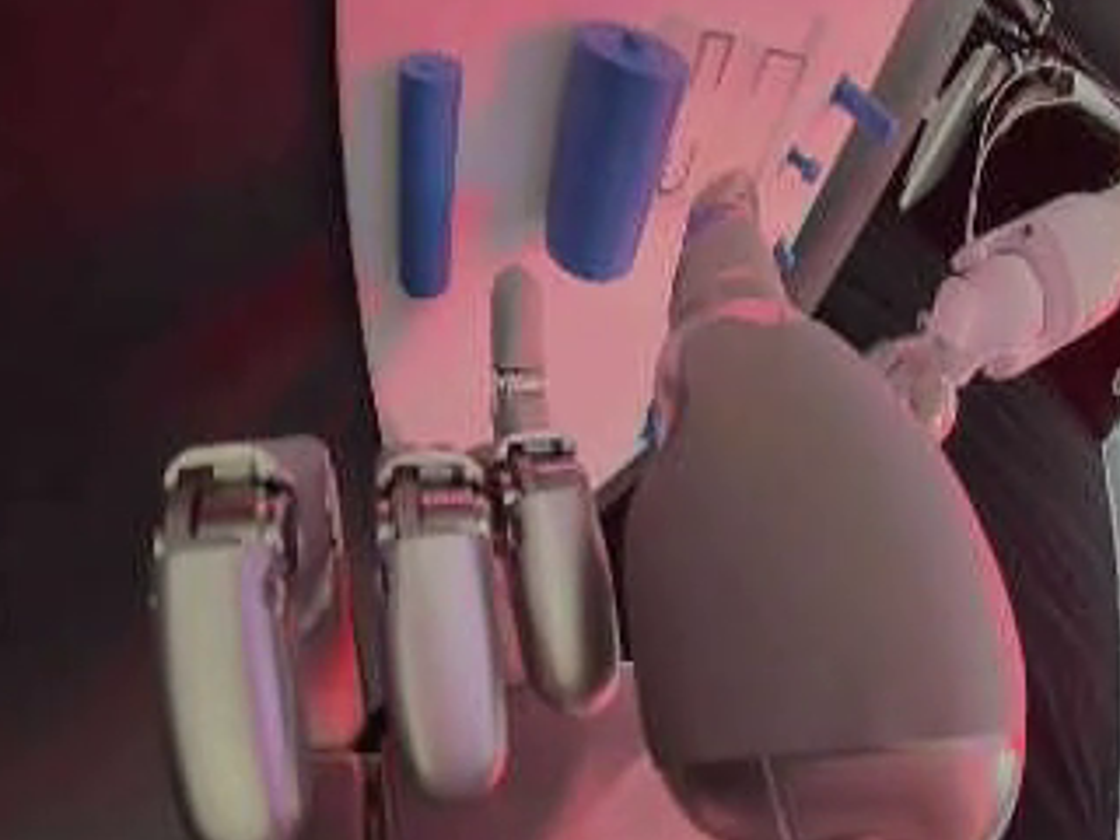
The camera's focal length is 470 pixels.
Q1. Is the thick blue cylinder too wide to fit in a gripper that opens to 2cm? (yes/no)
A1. Yes.

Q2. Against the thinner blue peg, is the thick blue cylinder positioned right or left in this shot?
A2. Right.

